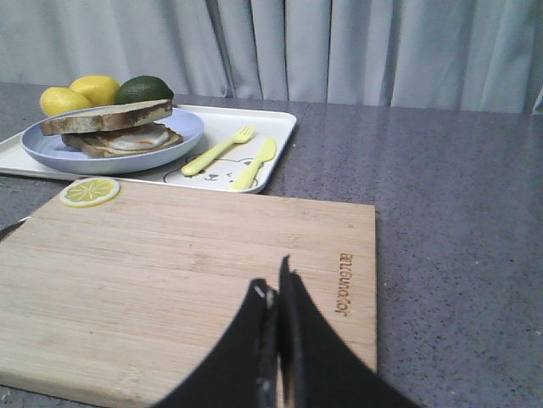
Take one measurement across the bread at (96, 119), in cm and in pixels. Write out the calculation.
Actual size ~ 16.4 cm
Edges: (41, 127), (171, 110)
Apparent size = sqrt((171 - 41)**2 + (127 - 110)**2) = 131 px
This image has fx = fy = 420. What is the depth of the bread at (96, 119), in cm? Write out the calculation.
Depth = focal length * actual size / apparent size = 420 * 16.4 / 131 = 52.6 cm
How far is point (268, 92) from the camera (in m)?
0.77
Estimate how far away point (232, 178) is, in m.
0.50
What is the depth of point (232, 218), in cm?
40.2
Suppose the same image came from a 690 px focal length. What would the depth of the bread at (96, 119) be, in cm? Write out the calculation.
Depth = focal length * actual size / apparent size = 690 * 16.4 / 131 = 86.4 cm
